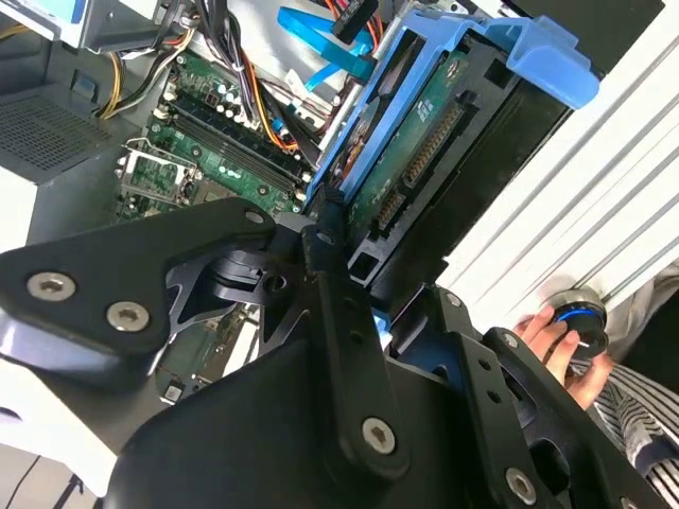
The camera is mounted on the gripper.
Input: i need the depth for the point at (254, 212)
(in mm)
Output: about 118 mm
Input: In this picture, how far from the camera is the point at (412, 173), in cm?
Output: about 12.7 cm
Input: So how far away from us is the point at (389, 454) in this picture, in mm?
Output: about 64 mm
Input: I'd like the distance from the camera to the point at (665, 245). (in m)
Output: about 0.438 m
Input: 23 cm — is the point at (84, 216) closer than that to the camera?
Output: nope
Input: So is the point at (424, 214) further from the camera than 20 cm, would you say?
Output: nope
